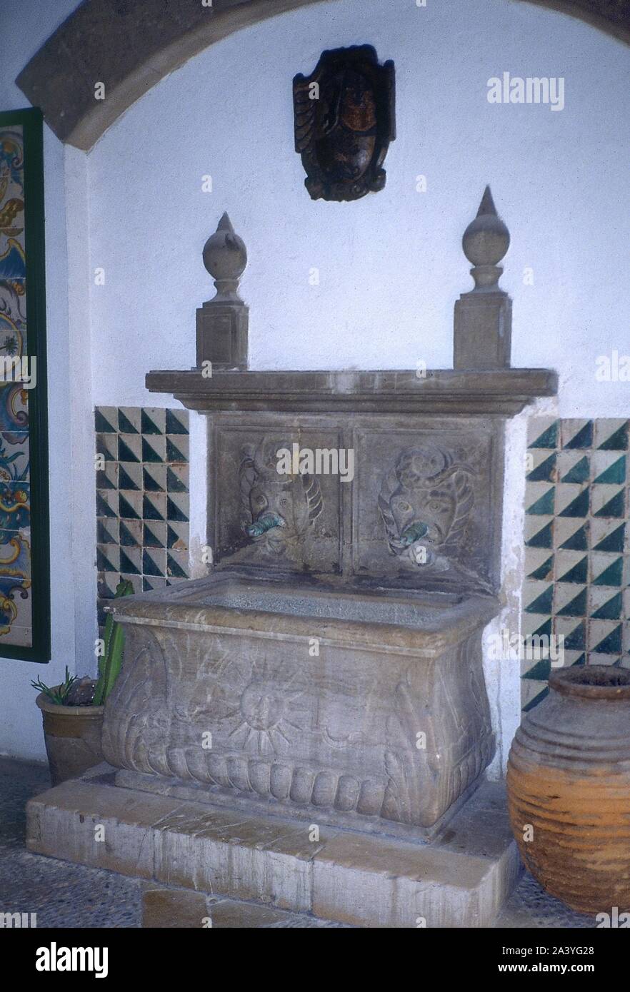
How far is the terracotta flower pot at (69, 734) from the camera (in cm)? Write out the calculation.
Opposite edges: (54, 703), (54, 786)
Physical size: about 30.1 cm
Size in the image = 786 - 703 = 83 px
Focal length: about 960 px
Distance = focal length * physical size / size in the image = 960 * 30.1 / 83 = 348.1 cm
